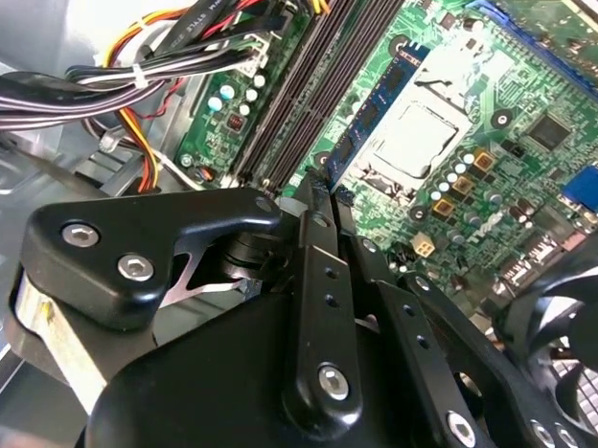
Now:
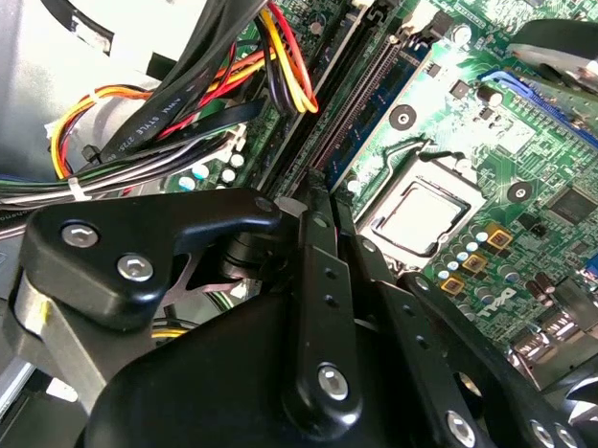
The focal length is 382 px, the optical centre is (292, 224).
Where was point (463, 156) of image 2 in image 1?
[452, 83]
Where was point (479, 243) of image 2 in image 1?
[467, 166]
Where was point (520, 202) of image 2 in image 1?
[502, 128]
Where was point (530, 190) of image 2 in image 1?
[510, 117]
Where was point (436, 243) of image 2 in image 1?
[429, 166]
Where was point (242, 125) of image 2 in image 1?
[266, 42]
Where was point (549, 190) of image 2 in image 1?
[527, 118]
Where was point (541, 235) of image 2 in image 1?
[520, 156]
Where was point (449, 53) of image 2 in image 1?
out of view
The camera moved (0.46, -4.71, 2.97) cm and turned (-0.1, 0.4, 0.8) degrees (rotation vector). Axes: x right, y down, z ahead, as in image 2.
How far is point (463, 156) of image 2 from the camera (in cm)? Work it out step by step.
Same point in image 1: (452, 83)
Lens distortion: small
Corrected for the turn = (452, 83) rotated by (0.1, -0.4, -0.8) degrees = (447, 80)
Shift in y = 80 - 156 = -76 px
Pixels from centre = 80 - 224 = -144 px
Depth = (focal length × move down - pixels from centre × move ahead) / shift = (382 × (-4.71) - (-144) × 2.97) / (-76) = (-1799.22 - (-427.68)) / (-76) = -1371.54 / (-76) = 18.0 cm
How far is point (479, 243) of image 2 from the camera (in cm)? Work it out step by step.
Same point in image 1: (467, 166)
Lens distortion: small
Corrected for the turn = (467, 166) rotated by (0.1, -0.4, -0.8) degrees = (463, 163)
Shift in y = 163 - 243 = -80 px
Pixels from centre = 163 - 224 = -61 px
Depth = (focal length × move down - pixels from centre × move ahead) / shift = (382 × (-4.71) - (-61) × 2.97) / (-80) = (-1799.22 - (-181.17)) / (-80) = -1618.05 / (-80) = 20.2 cm
